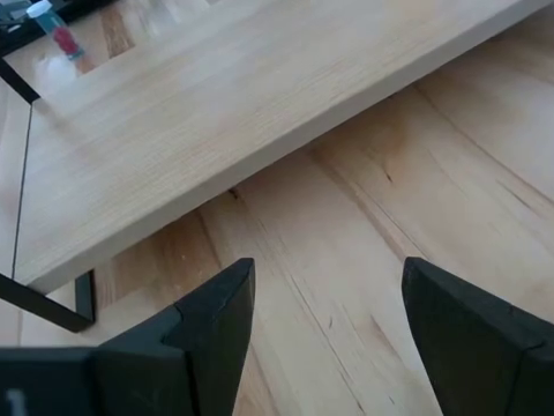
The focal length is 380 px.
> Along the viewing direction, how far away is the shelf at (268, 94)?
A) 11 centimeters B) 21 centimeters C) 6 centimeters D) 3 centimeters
B
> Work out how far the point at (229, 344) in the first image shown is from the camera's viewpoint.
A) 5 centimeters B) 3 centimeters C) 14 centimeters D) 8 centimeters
D
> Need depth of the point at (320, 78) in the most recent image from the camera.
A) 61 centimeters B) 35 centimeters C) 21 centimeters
C
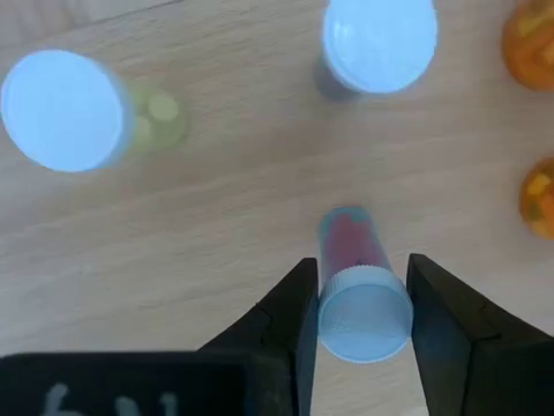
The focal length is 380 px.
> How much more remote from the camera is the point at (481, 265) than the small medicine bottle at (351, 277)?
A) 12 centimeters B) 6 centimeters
B
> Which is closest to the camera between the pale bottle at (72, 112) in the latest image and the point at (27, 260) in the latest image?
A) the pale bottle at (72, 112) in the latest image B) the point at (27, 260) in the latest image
A
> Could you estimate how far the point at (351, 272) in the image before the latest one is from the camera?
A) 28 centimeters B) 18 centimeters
B
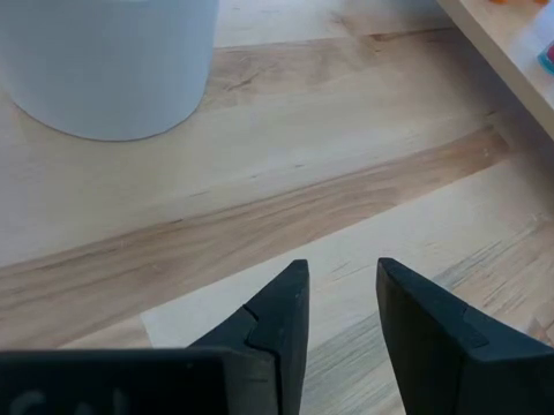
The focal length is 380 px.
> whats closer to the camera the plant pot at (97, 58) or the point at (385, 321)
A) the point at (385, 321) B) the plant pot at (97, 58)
A
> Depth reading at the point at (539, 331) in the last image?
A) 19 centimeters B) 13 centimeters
A
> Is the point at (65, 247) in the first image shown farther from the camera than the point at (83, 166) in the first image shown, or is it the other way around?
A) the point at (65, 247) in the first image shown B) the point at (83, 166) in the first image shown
B
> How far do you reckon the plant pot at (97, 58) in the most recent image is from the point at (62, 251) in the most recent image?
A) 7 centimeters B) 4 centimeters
A
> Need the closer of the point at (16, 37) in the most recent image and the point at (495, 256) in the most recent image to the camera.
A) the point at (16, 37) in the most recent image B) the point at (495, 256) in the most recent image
A
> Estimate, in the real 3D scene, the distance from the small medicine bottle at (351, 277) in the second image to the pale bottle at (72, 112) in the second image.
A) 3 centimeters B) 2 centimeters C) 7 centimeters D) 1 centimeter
C
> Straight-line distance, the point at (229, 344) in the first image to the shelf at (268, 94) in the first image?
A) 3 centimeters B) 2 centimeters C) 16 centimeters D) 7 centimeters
C
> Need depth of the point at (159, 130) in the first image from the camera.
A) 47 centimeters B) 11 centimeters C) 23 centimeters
C
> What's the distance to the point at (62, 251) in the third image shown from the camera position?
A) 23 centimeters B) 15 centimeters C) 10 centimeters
B
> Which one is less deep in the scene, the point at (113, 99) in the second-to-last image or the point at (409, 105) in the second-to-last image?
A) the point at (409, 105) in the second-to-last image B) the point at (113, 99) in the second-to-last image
B
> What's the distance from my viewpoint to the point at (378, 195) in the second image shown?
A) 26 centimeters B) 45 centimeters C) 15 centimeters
C
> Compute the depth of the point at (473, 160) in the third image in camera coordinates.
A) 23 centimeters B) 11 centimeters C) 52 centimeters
A
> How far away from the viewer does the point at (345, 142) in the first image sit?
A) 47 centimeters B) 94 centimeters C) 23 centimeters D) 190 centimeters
C
